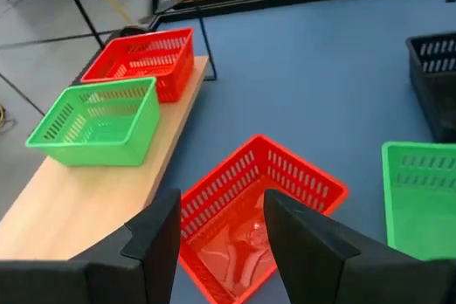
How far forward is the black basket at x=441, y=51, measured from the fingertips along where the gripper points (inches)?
Along where the gripper points, the separation between its tips and the black basket at x=441, y=51 is 11.5 in.
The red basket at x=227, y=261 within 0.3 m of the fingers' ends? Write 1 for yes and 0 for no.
1
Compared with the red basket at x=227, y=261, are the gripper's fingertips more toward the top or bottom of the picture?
The gripper's fingertips are closer to the top edge than the red basket at x=227, y=261.
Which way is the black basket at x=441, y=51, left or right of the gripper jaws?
To reach the black basket at x=441, y=51, the hand has to go right.
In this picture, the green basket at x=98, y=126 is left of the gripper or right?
The side of the gripper that the green basket at x=98, y=126 is on is the left.
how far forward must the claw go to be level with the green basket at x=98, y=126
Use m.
Along where the gripper points, the separation between its tips and the green basket at x=98, y=126 is 0.323 m.
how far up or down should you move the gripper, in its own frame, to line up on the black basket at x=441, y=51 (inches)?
The up/down move of the end effector in its own frame that lines it up with the black basket at x=441, y=51 is 2.2 in up.
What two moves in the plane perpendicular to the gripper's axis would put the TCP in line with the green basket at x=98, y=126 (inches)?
To center the green basket at x=98, y=126 on the tool axis, the gripper moves 6.3 in to the left and 2.1 in down.
